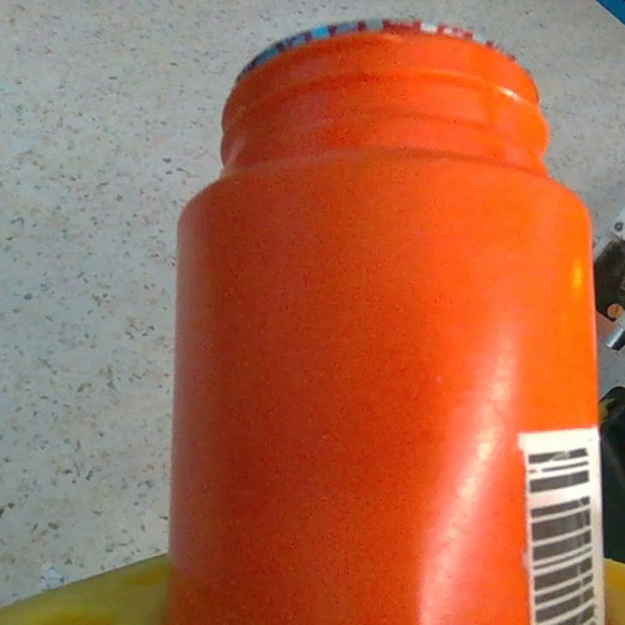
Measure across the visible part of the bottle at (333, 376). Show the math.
Real span ≈ 4.6 cm
Endpoints: (174, 376), (596, 376)
Span in pixels = 596 - 174 = 422 px
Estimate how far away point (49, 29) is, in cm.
34.7
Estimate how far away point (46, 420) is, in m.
0.238
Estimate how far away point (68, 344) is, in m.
0.257
